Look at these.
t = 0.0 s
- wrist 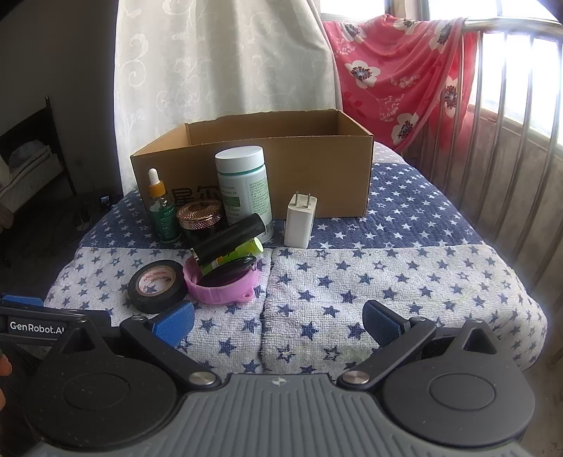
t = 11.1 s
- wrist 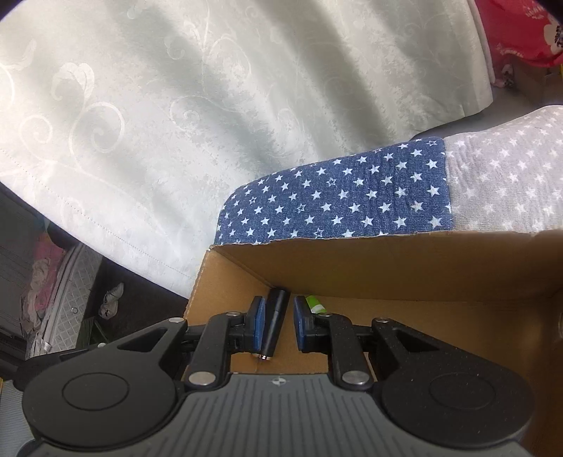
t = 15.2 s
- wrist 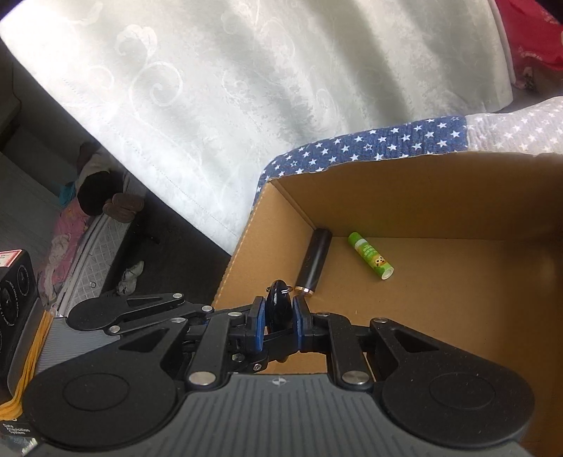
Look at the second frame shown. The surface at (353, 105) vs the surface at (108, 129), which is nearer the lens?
the surface at (108, 129)
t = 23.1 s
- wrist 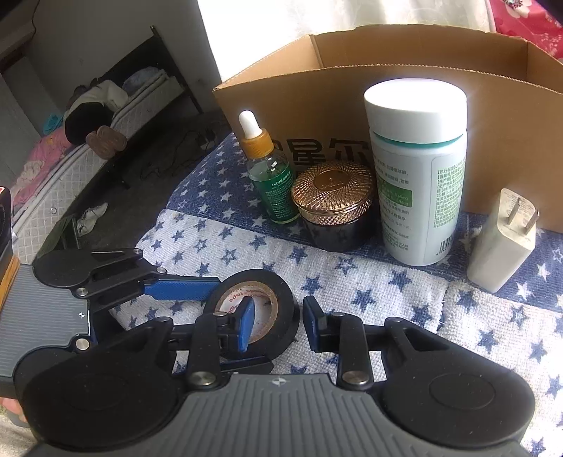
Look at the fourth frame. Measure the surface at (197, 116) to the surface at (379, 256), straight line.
220.8cm
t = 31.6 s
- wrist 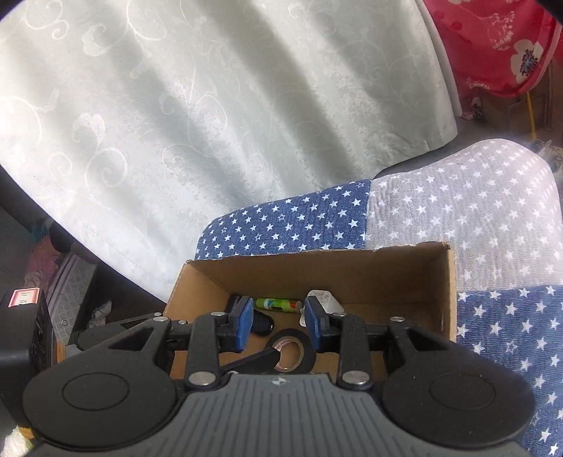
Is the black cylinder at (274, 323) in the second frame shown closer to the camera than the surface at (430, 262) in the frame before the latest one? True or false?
false
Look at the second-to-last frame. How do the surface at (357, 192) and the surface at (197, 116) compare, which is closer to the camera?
the surface at (357, 192)
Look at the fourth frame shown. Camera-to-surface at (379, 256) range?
17.9cm
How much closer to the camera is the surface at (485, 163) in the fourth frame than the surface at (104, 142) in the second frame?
13.3cm
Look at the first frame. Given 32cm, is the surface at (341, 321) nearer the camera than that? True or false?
true
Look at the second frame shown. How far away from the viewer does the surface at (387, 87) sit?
66.4cm
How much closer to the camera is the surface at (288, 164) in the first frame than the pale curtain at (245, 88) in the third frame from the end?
10.8cm
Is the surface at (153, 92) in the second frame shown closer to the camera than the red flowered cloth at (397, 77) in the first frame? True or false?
true
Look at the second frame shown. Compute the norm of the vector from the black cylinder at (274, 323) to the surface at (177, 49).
38.7cm
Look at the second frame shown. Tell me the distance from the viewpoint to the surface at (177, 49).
28.4cm
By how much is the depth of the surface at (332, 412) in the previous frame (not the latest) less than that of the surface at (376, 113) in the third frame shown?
70.9cm
